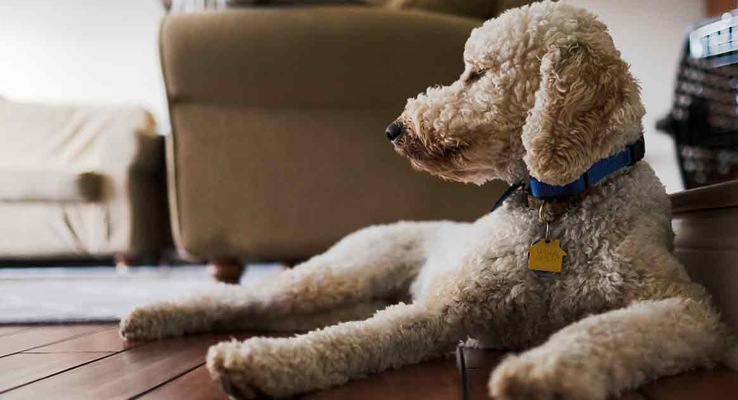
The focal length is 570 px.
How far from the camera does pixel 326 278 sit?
150 centimetres

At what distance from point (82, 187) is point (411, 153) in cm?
268

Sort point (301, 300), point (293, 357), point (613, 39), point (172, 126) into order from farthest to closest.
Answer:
point (172, 126) → point (301, 300) → point (613, 39) → point (293, 357)

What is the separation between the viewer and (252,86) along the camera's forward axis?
2.10 m

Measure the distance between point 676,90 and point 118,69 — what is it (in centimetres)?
560

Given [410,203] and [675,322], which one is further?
[410,203]

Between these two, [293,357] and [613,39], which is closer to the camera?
[293,357]

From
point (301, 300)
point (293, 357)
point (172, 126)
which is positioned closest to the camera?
point (293, 357)

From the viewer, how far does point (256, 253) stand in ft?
7.25

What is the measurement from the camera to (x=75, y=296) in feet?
8.80

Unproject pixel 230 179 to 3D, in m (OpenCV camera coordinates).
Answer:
(-0.52, -0.08, 2.16)

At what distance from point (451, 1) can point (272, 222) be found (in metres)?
1.15

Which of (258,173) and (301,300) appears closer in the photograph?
(301,300)

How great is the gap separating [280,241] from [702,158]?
1651 mm

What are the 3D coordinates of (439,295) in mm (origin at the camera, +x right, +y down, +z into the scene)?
(140, 190, 1135)

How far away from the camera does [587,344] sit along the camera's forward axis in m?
0.77

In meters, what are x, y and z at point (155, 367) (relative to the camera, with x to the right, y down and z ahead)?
(-0.42, 0.33, 1.12)

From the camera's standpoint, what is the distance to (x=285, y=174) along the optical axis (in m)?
2.19

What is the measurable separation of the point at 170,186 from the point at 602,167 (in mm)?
1655

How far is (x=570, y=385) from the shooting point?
2.20 ft

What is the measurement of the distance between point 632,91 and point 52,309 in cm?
207

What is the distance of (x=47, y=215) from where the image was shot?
3338mm

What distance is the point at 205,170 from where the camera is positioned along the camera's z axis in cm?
215
